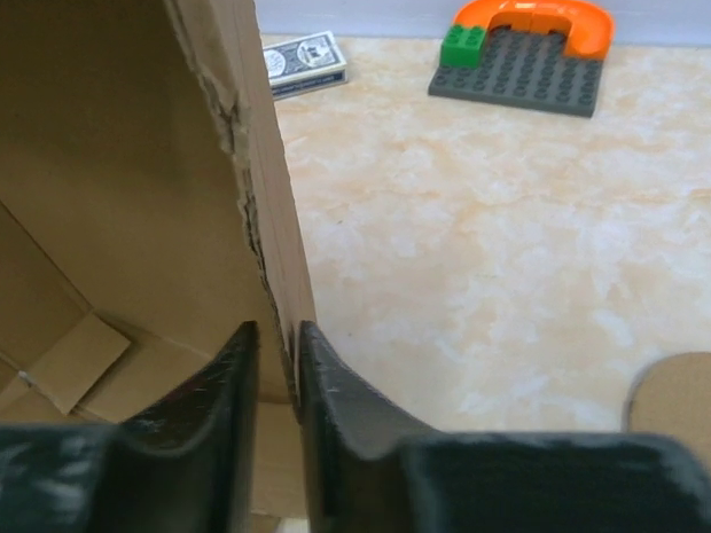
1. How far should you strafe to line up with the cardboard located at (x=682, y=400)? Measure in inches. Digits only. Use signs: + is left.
-7.9
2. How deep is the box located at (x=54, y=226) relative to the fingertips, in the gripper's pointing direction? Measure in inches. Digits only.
3.8
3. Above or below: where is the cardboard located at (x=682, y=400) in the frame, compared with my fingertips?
below
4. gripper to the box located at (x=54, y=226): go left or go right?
left
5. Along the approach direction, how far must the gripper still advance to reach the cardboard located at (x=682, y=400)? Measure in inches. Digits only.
1.0
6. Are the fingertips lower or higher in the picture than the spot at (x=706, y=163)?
lower
